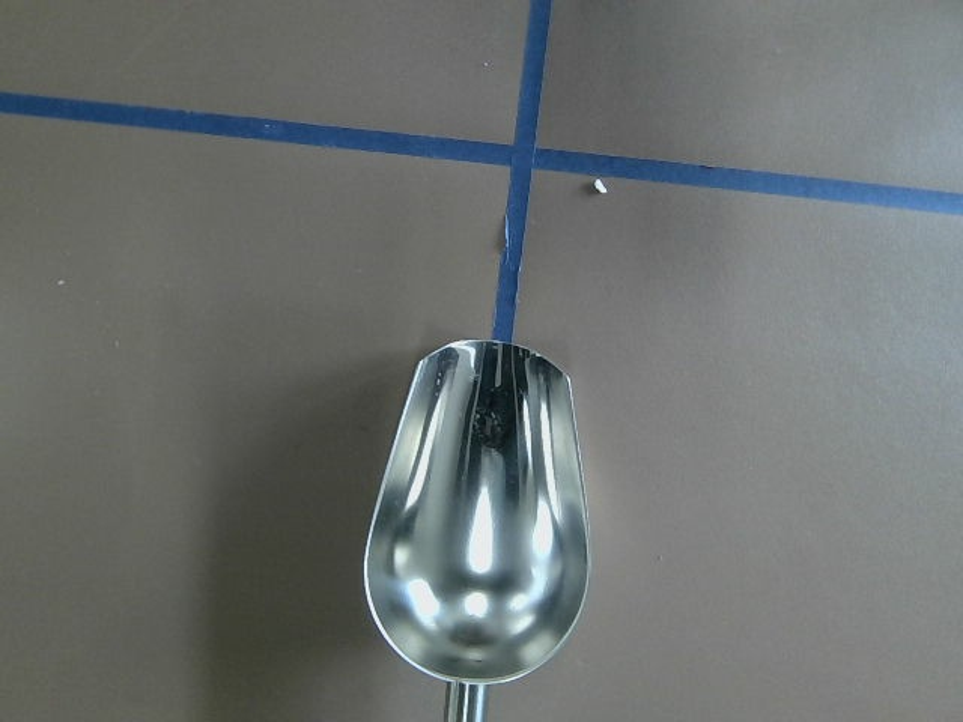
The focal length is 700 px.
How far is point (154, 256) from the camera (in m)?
0.334
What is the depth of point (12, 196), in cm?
33.3
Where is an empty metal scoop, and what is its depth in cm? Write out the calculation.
Position in the image: (477, 518)
Edges: (460, 682), (508, 344)
Size in the image = sqrt((508 - 460)^2 + (682 - 344)^2) = 341 px
True size ≈ 15.1 cm
Depth = focal length * true size / size in the image = 700 * 15.1 / 341 = 31.0 cm
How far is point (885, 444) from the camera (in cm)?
33.6
